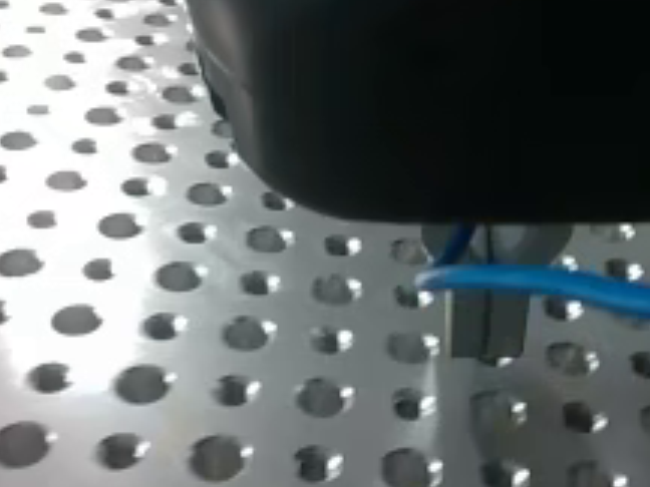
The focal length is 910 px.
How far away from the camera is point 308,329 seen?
0.528 feet

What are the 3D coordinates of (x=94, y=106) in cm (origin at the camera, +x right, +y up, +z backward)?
(-5.3, 3.2, -22.3)

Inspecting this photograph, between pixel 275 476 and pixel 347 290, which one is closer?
pixel 275 476

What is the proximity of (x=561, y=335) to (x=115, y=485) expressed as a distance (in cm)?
8.0

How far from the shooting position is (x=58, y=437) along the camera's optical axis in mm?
140

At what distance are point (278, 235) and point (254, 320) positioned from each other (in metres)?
0.027

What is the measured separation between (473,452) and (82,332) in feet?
0.232

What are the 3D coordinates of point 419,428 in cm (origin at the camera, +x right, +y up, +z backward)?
(1.5, -2.9, -14.2)

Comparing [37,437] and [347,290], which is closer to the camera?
[37,437]

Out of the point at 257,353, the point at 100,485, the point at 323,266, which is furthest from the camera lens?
the point at 323,266

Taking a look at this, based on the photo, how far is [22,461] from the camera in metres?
0.137

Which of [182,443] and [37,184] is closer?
[182,443]

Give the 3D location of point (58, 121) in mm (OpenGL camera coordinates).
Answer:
(-60, 27, -216)

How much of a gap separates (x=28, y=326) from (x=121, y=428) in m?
0.030

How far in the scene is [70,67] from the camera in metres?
0.238

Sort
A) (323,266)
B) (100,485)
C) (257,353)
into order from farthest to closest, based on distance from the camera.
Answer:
(323,266), (257,353), (100,485)

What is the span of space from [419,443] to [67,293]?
0.069 metres

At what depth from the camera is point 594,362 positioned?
15.7cm

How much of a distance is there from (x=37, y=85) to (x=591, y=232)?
13.5 centimetres

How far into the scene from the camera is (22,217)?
185 mm

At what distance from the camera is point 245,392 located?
0.495 feet

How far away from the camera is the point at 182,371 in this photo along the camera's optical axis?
15.2cm

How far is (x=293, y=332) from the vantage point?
16.1cm
